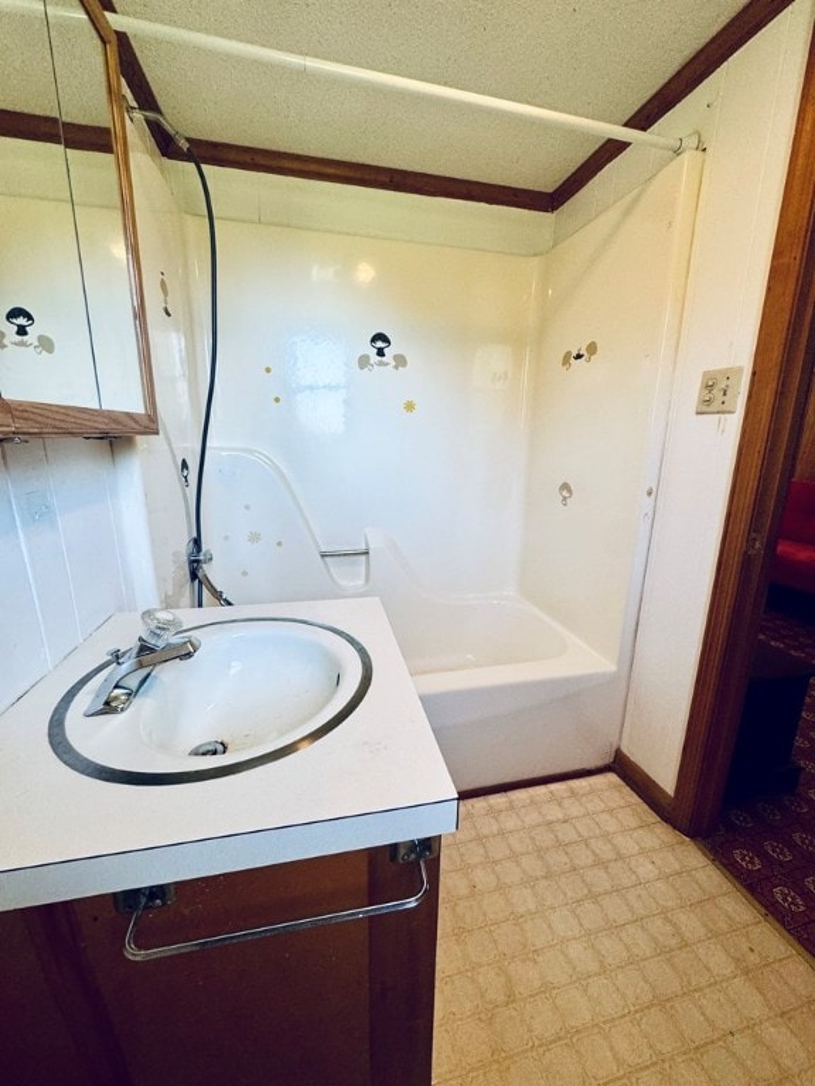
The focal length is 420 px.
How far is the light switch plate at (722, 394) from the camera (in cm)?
121.4
